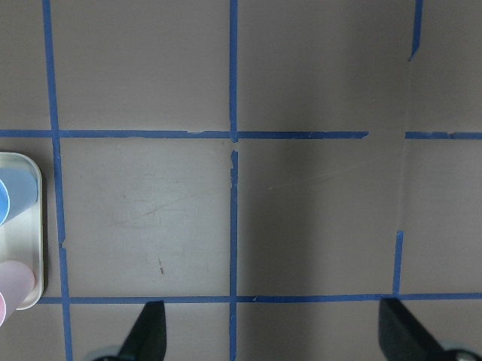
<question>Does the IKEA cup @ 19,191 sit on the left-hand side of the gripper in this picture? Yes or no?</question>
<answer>yes</answer>
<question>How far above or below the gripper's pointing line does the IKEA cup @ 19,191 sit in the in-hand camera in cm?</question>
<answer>1.7 centimetres up in the wrist view.</answer>
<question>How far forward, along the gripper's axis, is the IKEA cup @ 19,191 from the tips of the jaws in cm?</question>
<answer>Estimated 25.8 centimetres.</answer>
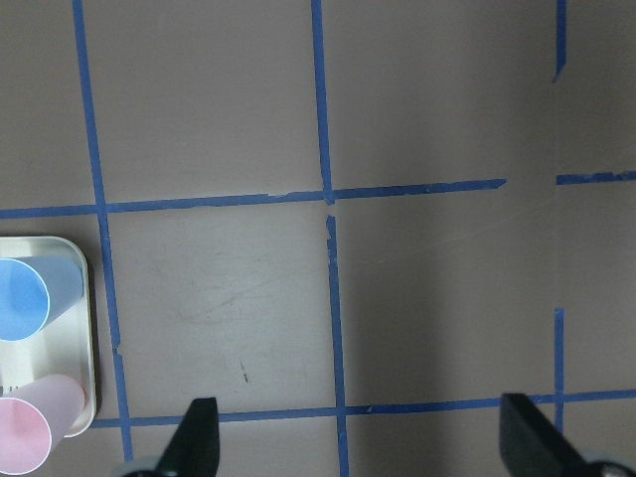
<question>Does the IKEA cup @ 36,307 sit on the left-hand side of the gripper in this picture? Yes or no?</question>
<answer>yes</answer>
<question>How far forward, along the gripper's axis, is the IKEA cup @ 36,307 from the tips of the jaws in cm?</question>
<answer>Estimated 30.8 centimetres.</answer>
